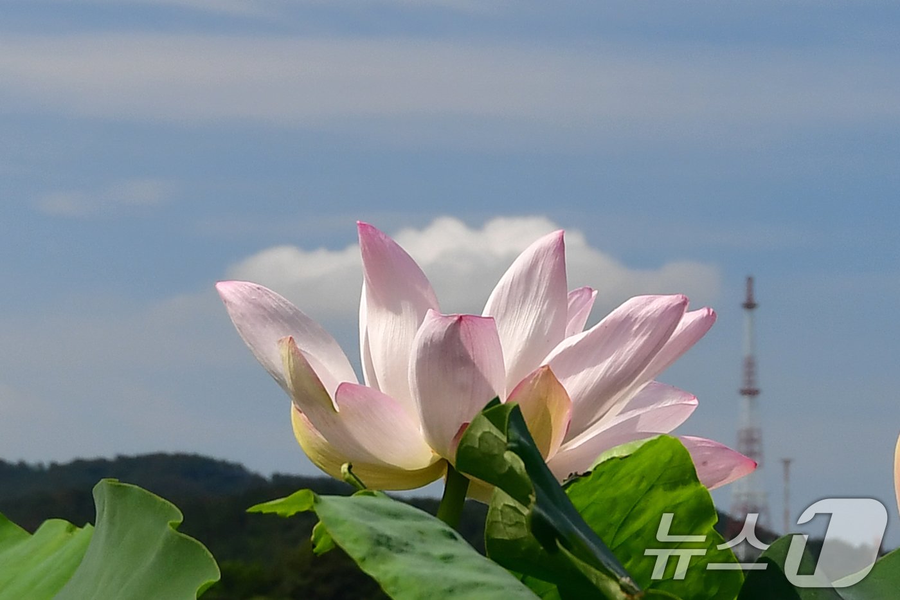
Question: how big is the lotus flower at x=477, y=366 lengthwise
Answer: 21.4 cm.

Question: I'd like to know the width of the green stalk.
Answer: 0.9 cm.

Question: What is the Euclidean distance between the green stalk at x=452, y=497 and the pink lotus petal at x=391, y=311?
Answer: 8.5 cm.

